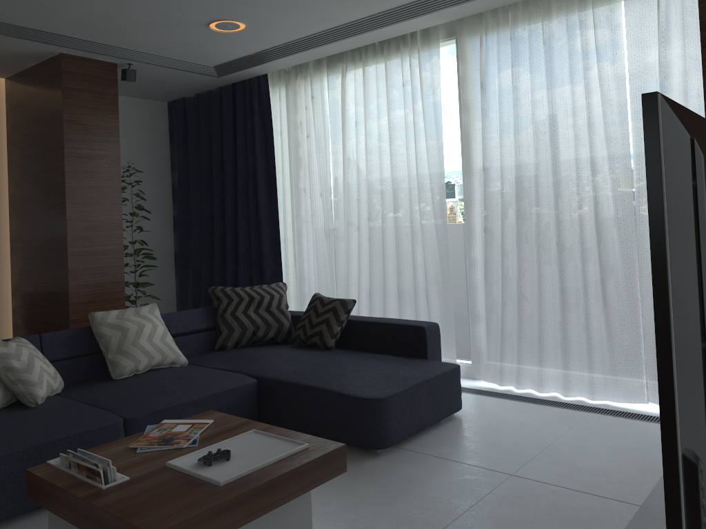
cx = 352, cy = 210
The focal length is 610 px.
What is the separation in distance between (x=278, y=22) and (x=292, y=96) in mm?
1301

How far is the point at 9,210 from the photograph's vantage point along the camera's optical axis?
523 centimetres

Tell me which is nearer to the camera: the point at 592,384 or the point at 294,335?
the point at 592,384

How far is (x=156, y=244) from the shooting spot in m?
6.32

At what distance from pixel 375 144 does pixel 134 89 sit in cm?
259

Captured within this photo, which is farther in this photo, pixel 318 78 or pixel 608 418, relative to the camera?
pixel 318 78

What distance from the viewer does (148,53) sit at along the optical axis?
470 cm

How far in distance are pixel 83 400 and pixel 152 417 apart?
0.47 m

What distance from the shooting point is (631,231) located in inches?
141

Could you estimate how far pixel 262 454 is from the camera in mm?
2171

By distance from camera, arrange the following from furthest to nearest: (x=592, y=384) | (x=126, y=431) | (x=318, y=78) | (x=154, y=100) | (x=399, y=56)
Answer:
(x=154, y=100), (x=318, y=78), (x=399, y=56), (x=592, y=384), (x=126, y=431)

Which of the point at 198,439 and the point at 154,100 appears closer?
the point at 198,439

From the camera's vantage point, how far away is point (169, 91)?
19.7ft

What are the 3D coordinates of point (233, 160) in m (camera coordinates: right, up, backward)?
(-1.15, 0.48, -5.84)

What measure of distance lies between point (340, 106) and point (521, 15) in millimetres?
1678

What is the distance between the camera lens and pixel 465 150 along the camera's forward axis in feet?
14.0

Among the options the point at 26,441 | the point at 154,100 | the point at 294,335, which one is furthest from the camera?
the point at 154,100

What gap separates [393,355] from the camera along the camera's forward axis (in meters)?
3.95

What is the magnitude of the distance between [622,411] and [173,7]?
362 centimetres

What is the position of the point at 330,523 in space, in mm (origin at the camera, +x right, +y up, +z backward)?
(-87, -1211, -2354)

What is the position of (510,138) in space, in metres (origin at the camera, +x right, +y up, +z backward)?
(1.06, 0.48, -4.10)

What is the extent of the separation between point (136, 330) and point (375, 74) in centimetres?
263

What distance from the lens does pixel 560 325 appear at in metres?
3.85
